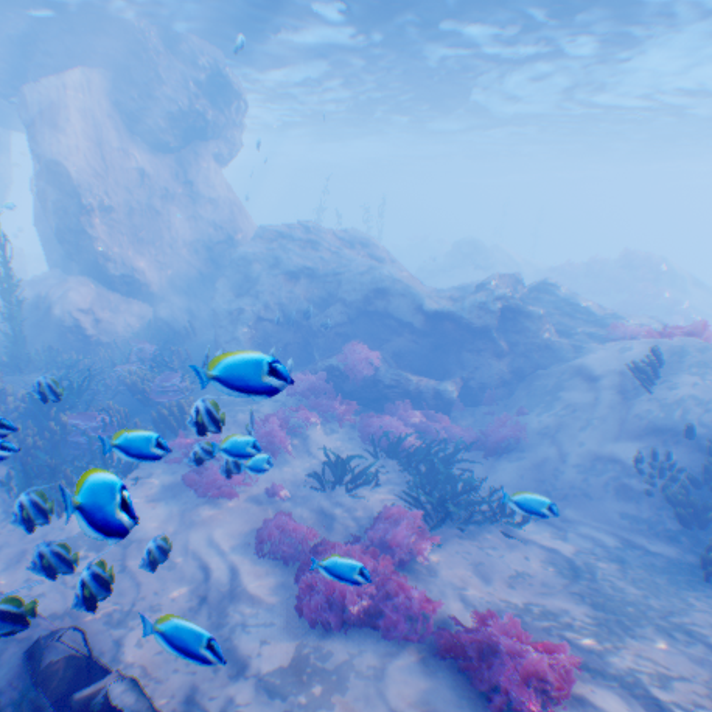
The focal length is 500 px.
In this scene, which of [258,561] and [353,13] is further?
[353,13]

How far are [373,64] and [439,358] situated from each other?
1610 centimetres

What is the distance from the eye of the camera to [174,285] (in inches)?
787

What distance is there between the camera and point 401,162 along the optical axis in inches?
2633

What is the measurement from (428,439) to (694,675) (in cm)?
836

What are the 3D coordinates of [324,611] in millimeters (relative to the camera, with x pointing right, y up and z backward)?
(-478, -3694, -6942)

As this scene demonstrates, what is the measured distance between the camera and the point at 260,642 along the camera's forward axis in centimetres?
667

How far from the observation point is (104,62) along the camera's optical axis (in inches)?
759

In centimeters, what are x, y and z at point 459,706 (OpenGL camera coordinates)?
(113, -392, -546)

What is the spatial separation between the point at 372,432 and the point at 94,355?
10.4m

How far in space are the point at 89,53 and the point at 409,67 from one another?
14.2 metres

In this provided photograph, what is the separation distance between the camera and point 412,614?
6871 mm

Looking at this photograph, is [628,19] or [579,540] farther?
[628,19]

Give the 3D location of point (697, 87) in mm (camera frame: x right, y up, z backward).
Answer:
(17008, 13392, -27653)

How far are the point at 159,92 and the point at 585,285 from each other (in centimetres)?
2698

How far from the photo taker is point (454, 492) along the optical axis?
37.4ft

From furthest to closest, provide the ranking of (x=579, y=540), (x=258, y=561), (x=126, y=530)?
1. (x=579, y=540)
2. (x=258, y=561)
3. (x=126, y=530)

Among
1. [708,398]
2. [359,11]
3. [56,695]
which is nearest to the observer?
[56,695]

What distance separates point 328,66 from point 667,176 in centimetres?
6660

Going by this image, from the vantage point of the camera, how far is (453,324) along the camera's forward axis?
1590cm

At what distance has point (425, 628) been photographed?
6.85m

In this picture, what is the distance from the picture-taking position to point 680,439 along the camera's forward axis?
448 inches

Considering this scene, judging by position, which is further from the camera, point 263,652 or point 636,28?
point 636,28
